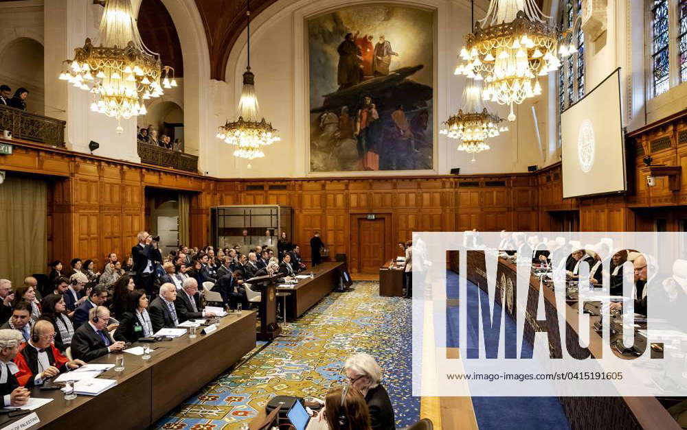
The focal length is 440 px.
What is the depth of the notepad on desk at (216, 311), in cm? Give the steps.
Endpoints: (203, 311), (226, 312)
Actual size ≈ 34.2 cm
Apparent size = sqrt((226 - 203)^2 + (312 - 311)^2) = 23 px
Depth = focal length * actual size / apparent size = 440 * 34.2 / 23 = 654.3 cm
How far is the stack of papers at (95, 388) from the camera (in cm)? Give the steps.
Endpoints: (73, 384), (116, 384)
Actual size ≈ 34.0 cm
Apparent size = 116 - 73 = 43 px
Depth = focal length * actual size / apparent size = 440 * 34.0 / 43 = 347.9 cm
